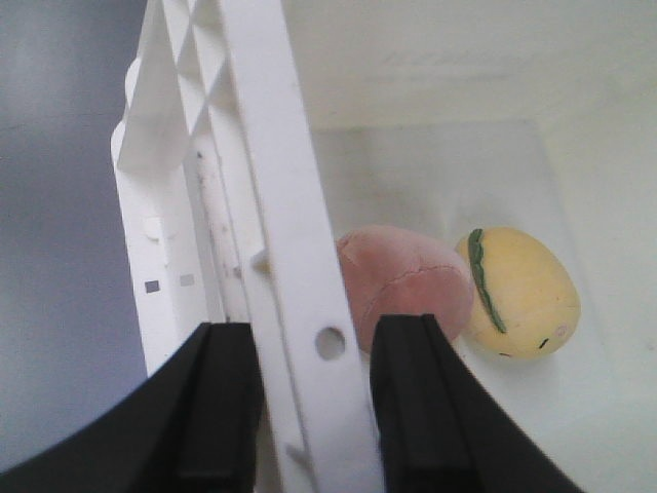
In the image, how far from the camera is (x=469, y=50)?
31.6 centimetres

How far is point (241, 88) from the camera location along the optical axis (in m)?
0.099

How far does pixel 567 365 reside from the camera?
1.283 feet

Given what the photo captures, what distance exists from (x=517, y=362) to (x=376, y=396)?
315 millimetres

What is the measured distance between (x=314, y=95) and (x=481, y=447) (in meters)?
0.280

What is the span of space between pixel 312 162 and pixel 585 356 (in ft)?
1.269

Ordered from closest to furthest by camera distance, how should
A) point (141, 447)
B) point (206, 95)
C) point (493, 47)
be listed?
point (141, 447)
point (206, 95)
point (493, 47)

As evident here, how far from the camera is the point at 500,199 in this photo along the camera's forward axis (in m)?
0.416

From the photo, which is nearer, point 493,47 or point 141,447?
point 141,447

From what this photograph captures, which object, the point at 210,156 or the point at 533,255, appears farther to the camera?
the point at 533,255

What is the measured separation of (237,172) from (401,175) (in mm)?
284

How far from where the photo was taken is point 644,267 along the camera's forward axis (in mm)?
382

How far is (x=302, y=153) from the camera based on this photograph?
0.322 ft

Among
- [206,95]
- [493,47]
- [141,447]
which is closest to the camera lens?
[141,447]

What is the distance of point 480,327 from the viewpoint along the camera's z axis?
1.024 feet

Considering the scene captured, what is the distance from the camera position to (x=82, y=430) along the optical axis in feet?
0.240

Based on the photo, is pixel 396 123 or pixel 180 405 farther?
pixel 396 123

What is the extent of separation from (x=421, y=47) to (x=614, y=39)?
139 millimetres

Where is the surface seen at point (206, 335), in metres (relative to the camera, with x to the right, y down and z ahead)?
(-0.022, 0.022, 0.101)

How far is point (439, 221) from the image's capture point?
0.390 m

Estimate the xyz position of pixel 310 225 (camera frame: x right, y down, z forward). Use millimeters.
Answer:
(-1, 0, 95)

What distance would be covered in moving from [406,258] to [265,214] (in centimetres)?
19.5

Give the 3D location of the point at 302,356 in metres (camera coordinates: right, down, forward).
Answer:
(-0.002, 0.023, 0.087)
